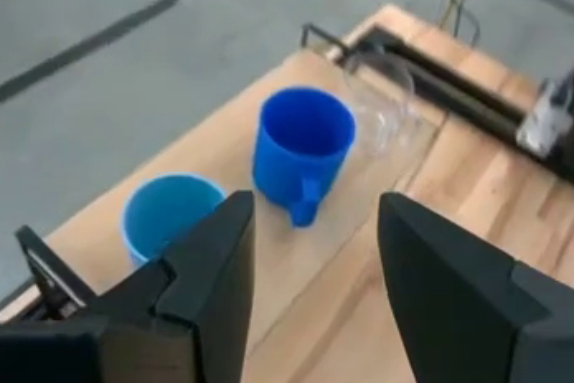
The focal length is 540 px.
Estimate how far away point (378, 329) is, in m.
0.60
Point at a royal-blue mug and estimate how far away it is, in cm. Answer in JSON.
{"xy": [307, 129], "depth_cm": 51.5}
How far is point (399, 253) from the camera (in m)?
0.09
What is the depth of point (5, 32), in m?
1.95
